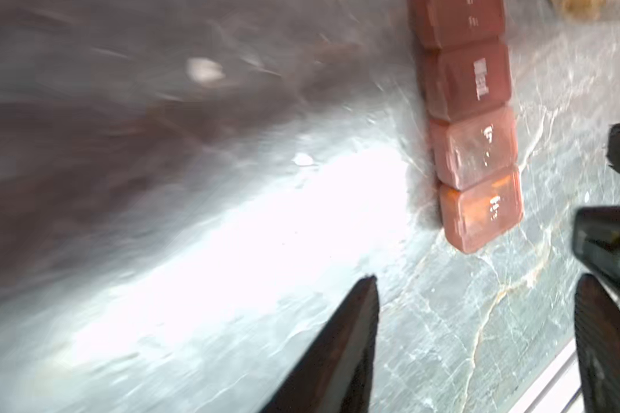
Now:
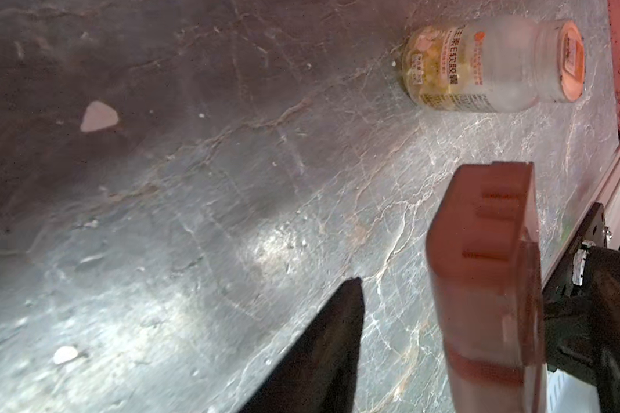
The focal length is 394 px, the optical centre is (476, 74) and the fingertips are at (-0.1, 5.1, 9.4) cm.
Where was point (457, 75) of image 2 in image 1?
out of view
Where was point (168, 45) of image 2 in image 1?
out of view
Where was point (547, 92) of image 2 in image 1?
out of view
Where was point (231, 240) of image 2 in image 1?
[409, 104]
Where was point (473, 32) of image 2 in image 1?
out of view
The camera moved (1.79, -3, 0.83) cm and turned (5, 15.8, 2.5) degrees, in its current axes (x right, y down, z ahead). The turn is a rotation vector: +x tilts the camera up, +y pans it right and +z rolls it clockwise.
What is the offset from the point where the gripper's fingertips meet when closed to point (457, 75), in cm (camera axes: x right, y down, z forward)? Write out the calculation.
Same point in image 1: out of view, so can't triangulate
Depth ≈ 20.7 cm
Right of the camera = (x - centre x) × depth / focal length = (457 - 476) × 20.7 / 394 = -1.0 cm
Down from the camera = (y - centre y) × depth / focal length = (75 - 74) × 20.7 / 394 = 0.1 cm
From the fingertips = (right, down, depth) - fingertips = (-1.0, 0.1, 20.7) - (-0.1, 5.1, 9.4) = (-0.9, -5.0, 11.3) cm
Between the fingers? no
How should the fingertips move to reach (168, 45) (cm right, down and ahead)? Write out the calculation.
Same point in image 1: out of view, so can't triangulate
Depth ≈ 13.5 cm
Right of the camera = (x - centre x) × depth / focal length = (168 - 476) × 13.5 / 394 = -10.6 cm
Down from the camera = (y - centre y) × depth / focal length = (45 - 74) × 13.5 / 394 = -1.0 cm
From the fingertips = (right, down, depth) - fingertips = (-10.6, -1.0, 13.5) - (-0.1, 5.1, 9.4) = (-10.5, -6.1, 4.1) cm
Between the fingers? no
